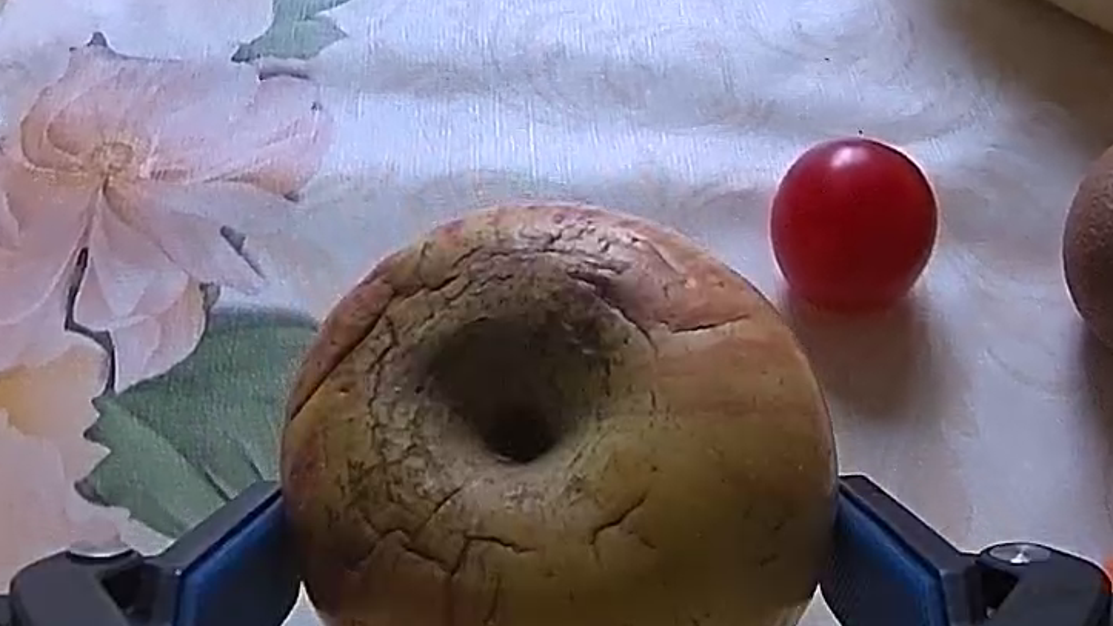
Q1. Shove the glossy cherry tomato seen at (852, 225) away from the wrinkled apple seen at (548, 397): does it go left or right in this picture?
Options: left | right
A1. right

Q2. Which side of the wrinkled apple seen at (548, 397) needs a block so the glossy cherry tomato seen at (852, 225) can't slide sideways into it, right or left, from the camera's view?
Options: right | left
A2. right

